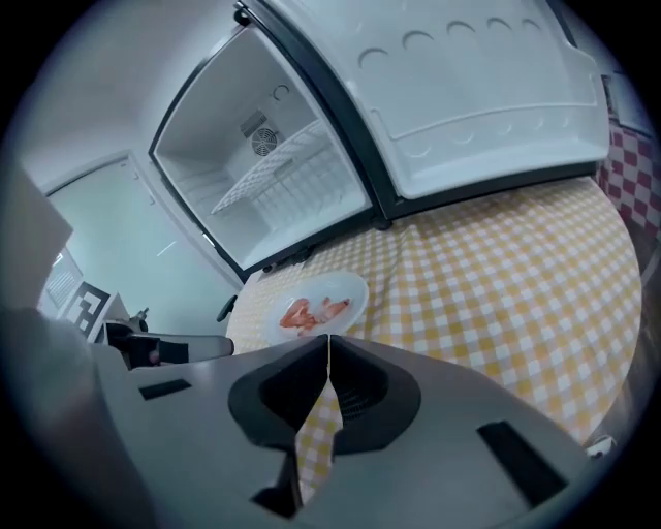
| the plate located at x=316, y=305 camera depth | 21.9 cm |
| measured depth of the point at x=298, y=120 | 33.7 cm |
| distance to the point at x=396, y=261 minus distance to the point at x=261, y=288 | -19.2 cm |
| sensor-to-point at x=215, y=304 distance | 125.0 cm |
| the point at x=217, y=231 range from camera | 35.6 cm |
